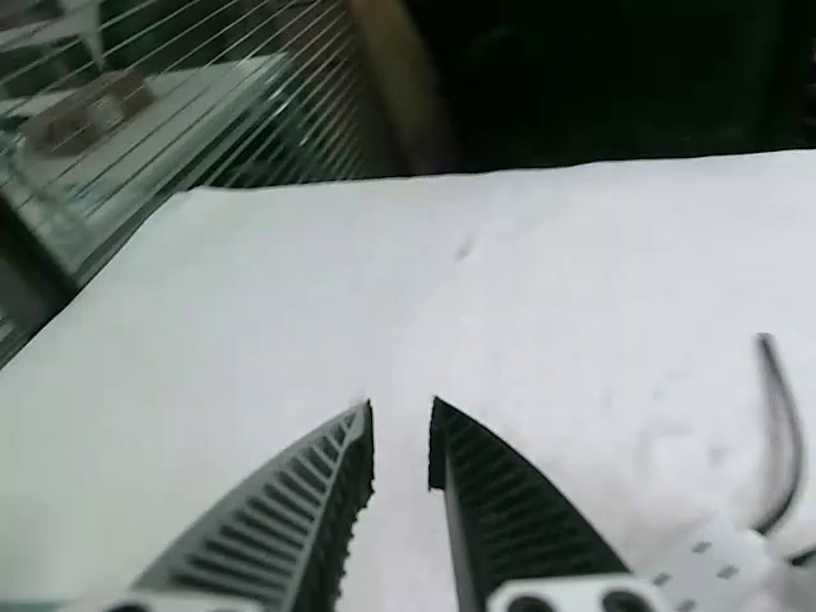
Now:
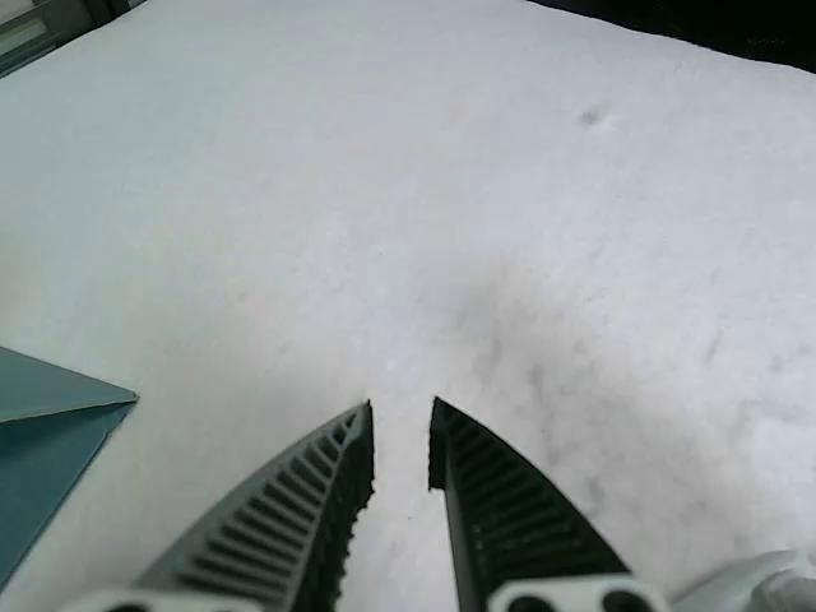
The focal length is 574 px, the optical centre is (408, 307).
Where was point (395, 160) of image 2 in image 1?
[324, 336]
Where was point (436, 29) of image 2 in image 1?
[329, 224]
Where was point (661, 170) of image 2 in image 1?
[527, 273]
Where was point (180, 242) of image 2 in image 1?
[168, 467]
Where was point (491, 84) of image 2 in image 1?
[382, 252]
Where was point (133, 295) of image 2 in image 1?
[140, 525]
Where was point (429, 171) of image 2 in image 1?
[352, 336]
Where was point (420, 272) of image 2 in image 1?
hidden
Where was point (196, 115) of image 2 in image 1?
[156, 357]
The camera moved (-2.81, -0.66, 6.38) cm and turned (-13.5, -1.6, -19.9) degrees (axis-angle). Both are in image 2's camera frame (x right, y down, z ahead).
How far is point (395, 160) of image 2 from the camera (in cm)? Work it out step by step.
Match in image 1: (324, 336)
Lens distortion: small
Corrected for the turn = (324, 336) rotated by (13.5, 1.6, 19.9) degrees = (357, 174)
Parallax in x = 357 - 395 = -38 px
Pixels from centre = 357 - 408 = -51 px
Depth = (focal length * move right - pixels from centre * move ahead) / parallax = (574 * (-2.81) - (-51) * 6.38) / (-38) = (-1612.94 - (-325.38)) / (-38) = -1287.56 / (-38) = 33.9 cm
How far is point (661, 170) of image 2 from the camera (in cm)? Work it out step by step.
Match in image 1: (527, 273)
Lens distortion: small
Corrected for the turn = (527, 273) rotated by (13.5, 1.6, 19.9) degrees = (576, 183)
Parallax in x = 576 - 661 = -85 px
Pixels from centre = 576 - 408 = 168 px
Depth = (focal length * move right - pixels from centre * move ahead) / parallax = (574 * (-2.81) - 168 * 6.38) / (-85) = (-1612.94 - 1071.84) / (-85) = -2684.78 / (-85) = 31.6 cm
